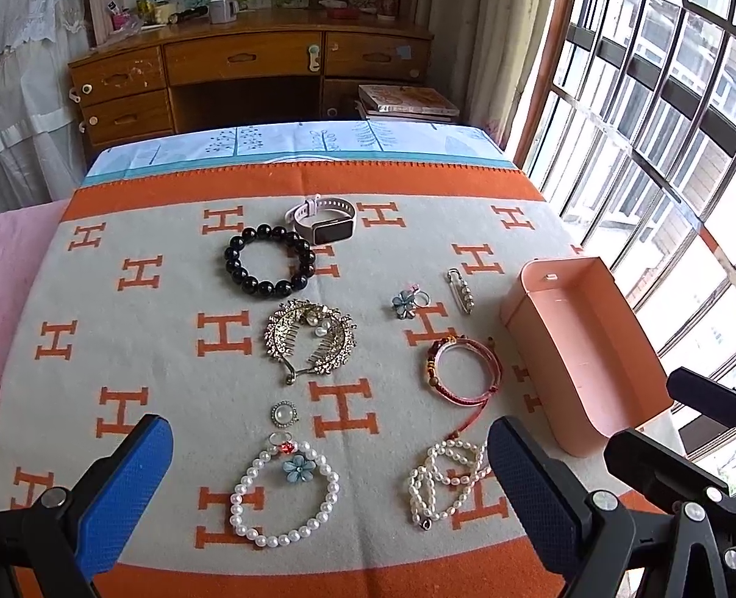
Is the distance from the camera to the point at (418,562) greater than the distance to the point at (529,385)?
no
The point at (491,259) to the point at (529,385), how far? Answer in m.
about 0.148 metres
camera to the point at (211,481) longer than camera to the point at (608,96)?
no
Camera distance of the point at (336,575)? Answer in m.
about 0.190 metres
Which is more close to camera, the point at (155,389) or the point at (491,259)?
the point at (155,389)
